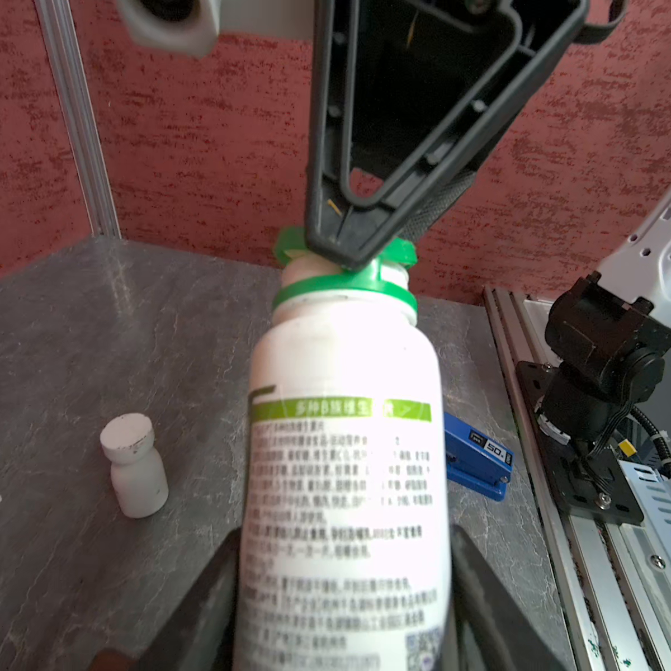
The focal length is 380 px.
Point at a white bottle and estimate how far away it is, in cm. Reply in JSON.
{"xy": [343, 597], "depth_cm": 6.8}
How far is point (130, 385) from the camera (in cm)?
39.9
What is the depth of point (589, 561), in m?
0.297
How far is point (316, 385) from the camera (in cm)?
8.6
